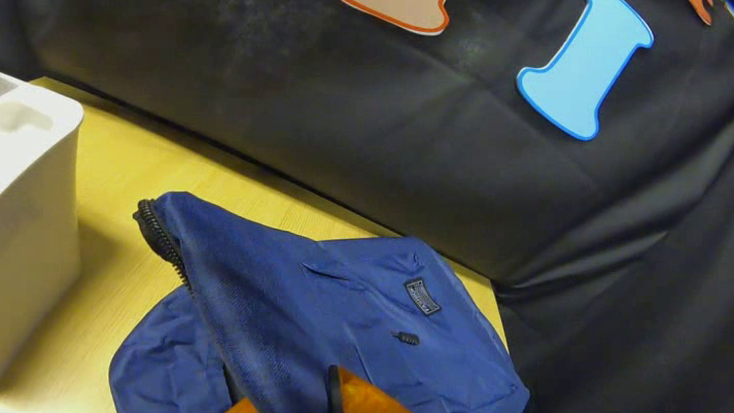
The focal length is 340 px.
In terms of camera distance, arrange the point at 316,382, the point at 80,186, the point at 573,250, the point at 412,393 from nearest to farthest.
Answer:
the point at 316,382
the point at 412,393
the point at 80,186
the point at 573,250

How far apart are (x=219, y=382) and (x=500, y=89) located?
1.590ft

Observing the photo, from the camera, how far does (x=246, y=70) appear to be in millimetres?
390

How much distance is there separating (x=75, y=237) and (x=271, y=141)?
31.8 centimetres

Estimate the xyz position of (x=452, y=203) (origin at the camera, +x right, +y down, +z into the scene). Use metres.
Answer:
(0.138, -0.007, 0.518)

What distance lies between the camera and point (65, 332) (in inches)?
6.93

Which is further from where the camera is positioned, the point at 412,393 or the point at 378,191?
the point at 378,191

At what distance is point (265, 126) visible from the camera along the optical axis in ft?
1.482

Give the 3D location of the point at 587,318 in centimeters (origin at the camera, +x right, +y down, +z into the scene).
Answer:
(50.9, 26.7, 58.1)

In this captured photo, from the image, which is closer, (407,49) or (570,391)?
(407,49)

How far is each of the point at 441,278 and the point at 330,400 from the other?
303 mm

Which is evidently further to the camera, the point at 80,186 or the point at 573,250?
the point at 573,250

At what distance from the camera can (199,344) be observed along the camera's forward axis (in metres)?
0.223

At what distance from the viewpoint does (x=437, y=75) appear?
390 mm

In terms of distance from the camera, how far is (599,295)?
563 millimetres

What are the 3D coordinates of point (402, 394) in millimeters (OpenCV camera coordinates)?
(35, 178, 235)

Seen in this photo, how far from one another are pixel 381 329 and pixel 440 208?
28.5 centimetres

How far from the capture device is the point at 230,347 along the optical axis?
10.8cm

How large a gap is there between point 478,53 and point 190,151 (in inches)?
18.56

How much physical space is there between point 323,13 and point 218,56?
0.156 metres

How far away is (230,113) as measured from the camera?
0.437 meters

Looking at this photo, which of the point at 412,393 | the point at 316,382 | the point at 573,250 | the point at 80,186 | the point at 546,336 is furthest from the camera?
the point at 546,336

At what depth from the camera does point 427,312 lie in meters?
0.332
